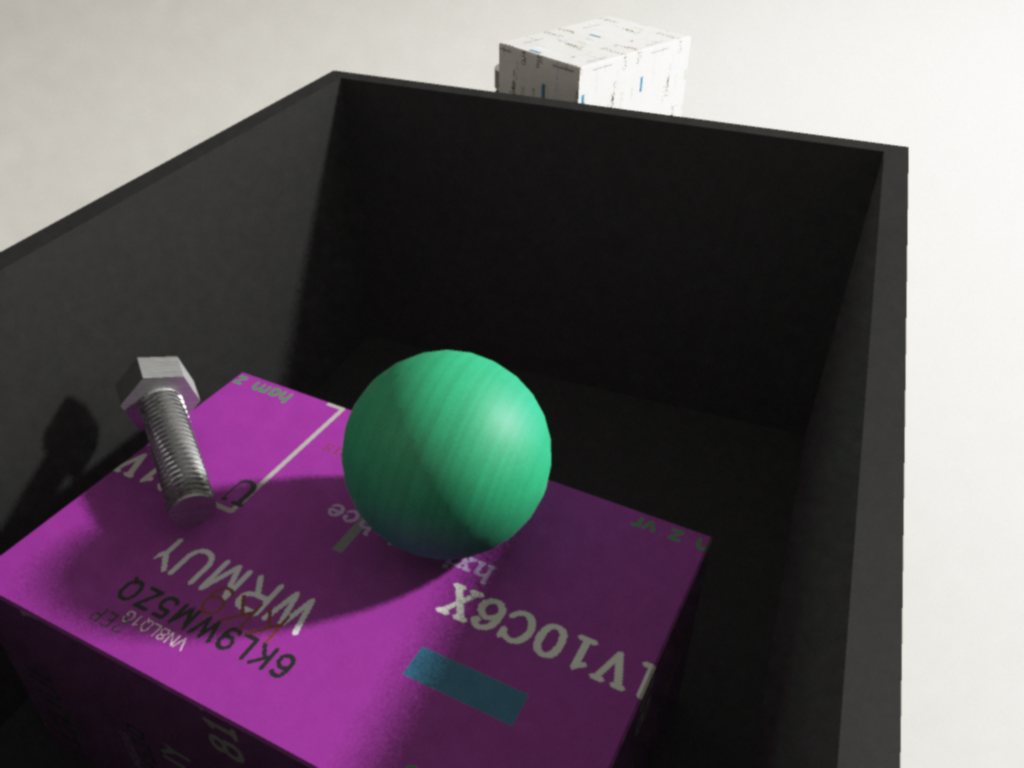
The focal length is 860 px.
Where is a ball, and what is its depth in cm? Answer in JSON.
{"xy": [446, 455], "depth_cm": 24.4}
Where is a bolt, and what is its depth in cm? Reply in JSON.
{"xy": [169, 434], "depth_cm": 30.7}
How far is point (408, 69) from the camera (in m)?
1.04
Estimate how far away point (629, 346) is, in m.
0.50
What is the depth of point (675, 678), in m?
0.32
